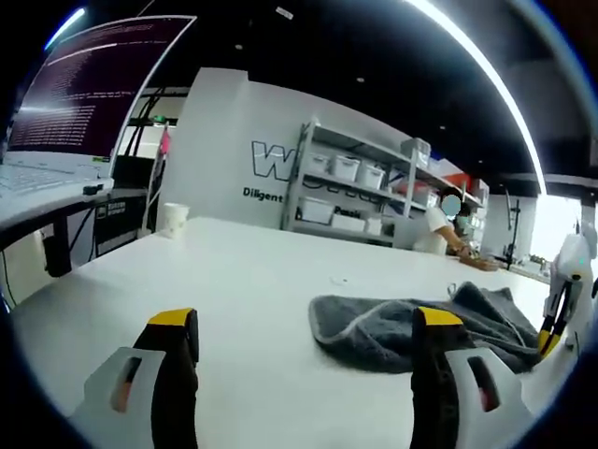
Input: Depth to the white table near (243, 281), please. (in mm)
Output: approximately 315 millimetres
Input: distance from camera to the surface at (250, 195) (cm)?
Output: approximately 251.8 centimetres
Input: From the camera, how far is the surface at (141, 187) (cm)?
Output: approximately 184.4 centimetres
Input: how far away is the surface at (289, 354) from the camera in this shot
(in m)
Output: approximately 0.163 metres
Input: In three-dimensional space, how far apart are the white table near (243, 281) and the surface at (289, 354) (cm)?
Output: approximately 17.8 centimetres
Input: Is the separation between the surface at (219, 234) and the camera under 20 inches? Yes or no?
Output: no
